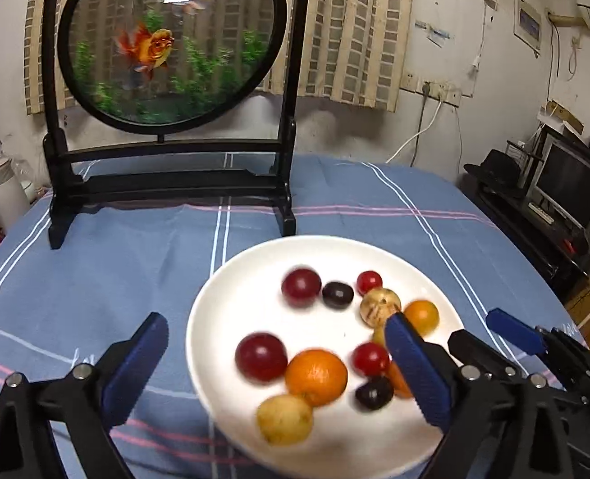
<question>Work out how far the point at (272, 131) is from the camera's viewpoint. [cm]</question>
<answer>Roughly 97.6 centimeters.</answer>
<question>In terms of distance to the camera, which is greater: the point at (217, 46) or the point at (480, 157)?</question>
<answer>The point at (480, 157).</answer>
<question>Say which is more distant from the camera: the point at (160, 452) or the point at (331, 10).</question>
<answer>The point at (331, 10).</answer>
